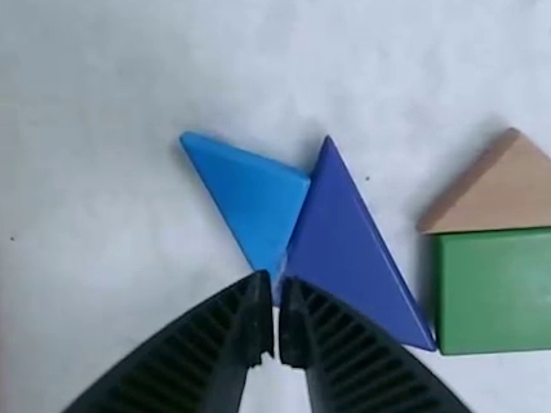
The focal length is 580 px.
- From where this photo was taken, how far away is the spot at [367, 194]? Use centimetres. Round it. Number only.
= 15
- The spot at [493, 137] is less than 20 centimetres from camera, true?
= yep
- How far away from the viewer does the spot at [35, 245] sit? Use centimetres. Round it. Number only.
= 16
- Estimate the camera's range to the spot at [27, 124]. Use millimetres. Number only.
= 154
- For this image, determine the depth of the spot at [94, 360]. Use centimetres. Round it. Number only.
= 17
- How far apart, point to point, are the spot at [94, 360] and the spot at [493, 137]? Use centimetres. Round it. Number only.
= 13
